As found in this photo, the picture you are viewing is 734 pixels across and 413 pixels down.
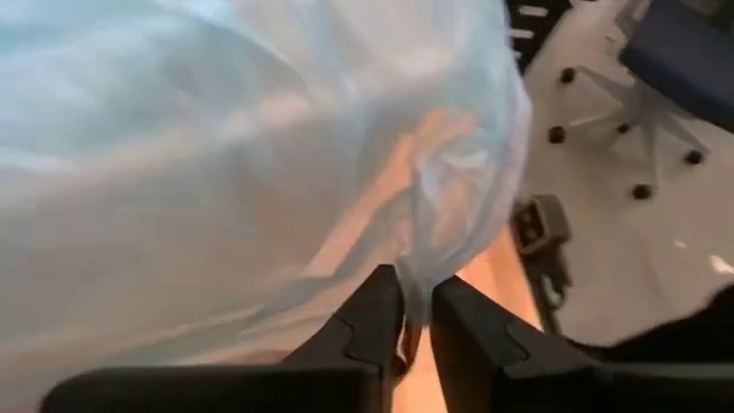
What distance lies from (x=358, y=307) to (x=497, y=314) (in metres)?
0.026

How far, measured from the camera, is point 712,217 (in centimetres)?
155.7

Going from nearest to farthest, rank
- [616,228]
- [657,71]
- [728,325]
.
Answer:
1. [728,325]
2. [657,71]
3. [616,228]

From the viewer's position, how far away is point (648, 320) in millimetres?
1285

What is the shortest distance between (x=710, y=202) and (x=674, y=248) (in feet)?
1.161

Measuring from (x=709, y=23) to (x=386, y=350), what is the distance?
75.11 inches

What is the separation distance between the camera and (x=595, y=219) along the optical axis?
144.4cm

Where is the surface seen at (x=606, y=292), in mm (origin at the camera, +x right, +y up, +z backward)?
(797, -288, -1307)

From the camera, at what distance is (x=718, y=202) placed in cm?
160.7

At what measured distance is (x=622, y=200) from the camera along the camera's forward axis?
4.957 ft

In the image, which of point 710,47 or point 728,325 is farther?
point 710,47

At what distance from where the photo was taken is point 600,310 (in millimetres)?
1272

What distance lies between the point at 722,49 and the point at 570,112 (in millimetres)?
514

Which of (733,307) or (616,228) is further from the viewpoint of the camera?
(616,228)

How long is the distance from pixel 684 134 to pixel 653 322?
827 millimetres

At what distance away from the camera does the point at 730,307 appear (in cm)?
77.5

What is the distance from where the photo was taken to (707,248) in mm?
1478

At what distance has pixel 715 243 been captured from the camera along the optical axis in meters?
1.496

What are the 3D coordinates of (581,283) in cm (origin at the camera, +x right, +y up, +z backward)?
(71.2, -25.4, -130.8)

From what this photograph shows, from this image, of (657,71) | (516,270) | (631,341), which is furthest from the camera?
(657,71)

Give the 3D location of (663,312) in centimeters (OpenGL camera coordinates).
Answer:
(99.8, -35.8, -130.9)

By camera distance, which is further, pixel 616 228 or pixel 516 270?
pixel 616 228

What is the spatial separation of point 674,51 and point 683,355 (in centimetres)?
96.2
